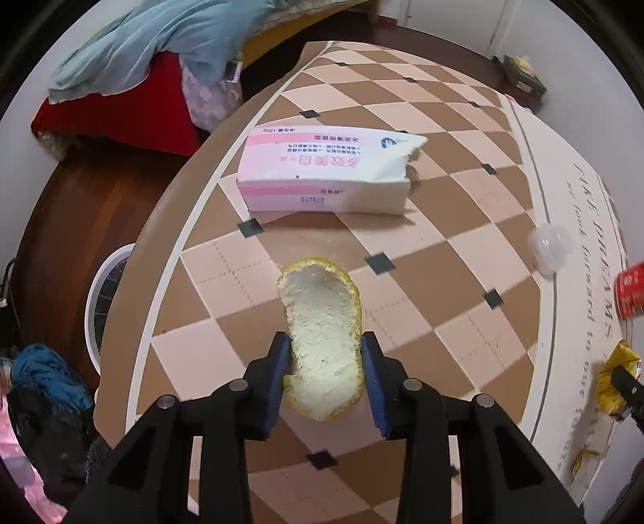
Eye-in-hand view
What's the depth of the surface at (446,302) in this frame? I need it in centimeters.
It's about 13.5 cm away.
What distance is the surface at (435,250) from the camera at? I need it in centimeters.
The camera is 14.4 cm from the surface at (435,250).
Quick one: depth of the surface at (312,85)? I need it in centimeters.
Approximately 19.5 cm.
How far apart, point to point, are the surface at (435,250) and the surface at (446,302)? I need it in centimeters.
Approximately 3.3 cm.
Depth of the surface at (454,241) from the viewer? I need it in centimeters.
Around 14.7 cm.
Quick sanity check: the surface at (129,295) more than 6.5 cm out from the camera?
Yes.
